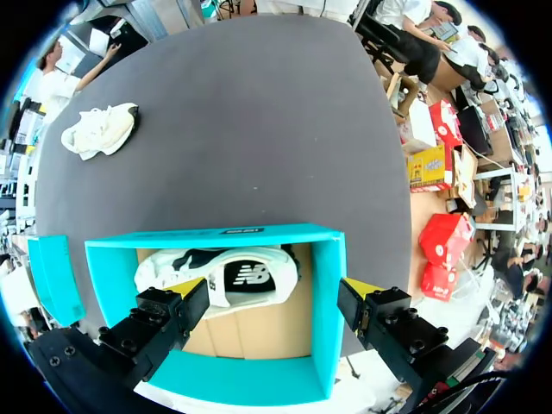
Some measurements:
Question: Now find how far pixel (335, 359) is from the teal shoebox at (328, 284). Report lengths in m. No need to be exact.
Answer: about 0.11 metres

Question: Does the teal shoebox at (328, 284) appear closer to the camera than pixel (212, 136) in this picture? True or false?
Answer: true

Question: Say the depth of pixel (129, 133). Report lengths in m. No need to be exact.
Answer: about 0.28 metres

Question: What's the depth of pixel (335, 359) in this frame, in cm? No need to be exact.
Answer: about 17 centimetres

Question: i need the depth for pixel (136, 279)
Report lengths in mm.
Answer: about 240 millimetres

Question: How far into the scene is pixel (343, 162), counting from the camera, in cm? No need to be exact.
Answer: about 31 centimetres

